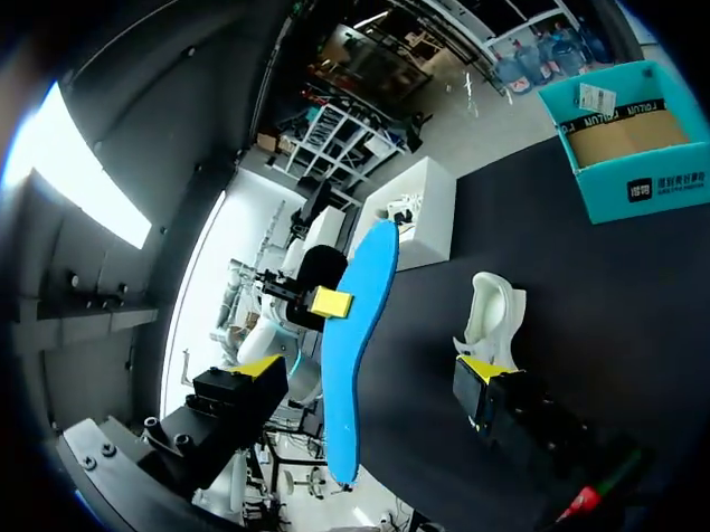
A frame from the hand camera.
The spot at pixel x=282, y=233 appears at a camera distance of 4.35 m.
Relative to the camera, the spot at pixel x=230, y=101 sits at a depth of 2.89 m.
Between the spot at pixel x=397, y=112 and the spot at pixel x=230, y=101, the distance is 2.86 m.
The depth of the spot at pixel x=397, y=112 is 3.13 m.
The distance separating the spot at pixel x=305, y=217 and the spot at pixel x=200, y=315 is roughly 2.81 m.
The distance from the camera to the spot at pixel x=305, y=217 comes out to 3.72 m.
